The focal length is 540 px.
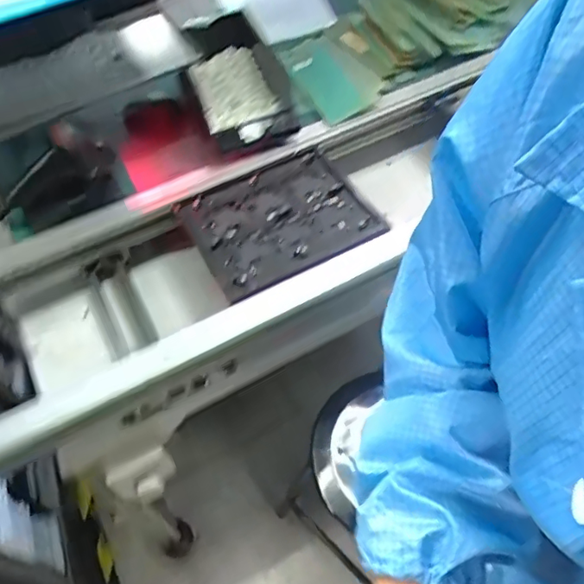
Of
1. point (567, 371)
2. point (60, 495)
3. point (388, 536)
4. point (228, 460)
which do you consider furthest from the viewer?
point (228, 460)

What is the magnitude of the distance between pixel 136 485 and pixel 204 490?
1.706 ft

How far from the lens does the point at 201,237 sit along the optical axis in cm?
81.5

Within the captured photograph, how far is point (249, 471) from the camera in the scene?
1.31 meters

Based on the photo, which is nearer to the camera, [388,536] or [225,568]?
[388,536]

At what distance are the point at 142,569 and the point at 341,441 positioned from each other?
1.721ft

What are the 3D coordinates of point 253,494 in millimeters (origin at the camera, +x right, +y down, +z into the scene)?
(-93, 488, 1298)

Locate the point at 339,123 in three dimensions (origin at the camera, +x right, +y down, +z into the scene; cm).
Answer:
(8.1, -28.4, 91.1)

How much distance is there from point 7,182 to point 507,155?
0.81m

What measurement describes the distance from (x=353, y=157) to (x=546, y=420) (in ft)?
2.40

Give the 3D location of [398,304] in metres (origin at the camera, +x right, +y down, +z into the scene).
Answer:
(0.084, 0.010, 0.424)

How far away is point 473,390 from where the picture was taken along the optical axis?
36.5 centimetres

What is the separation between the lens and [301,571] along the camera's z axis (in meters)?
1.20

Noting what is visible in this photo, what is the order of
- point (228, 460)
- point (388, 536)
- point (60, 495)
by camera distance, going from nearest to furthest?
point (388, 536), point (60, 495), point (228, 460)

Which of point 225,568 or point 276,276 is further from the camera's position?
point 225,568

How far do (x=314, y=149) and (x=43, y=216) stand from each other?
0.44 m

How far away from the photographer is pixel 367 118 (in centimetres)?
91.7

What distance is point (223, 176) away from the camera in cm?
87.3

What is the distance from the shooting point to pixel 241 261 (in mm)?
791

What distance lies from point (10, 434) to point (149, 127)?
1.735 feet

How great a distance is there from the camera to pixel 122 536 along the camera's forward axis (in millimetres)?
1190

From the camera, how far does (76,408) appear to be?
665mm

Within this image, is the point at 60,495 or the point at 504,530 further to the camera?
the point at 60,495
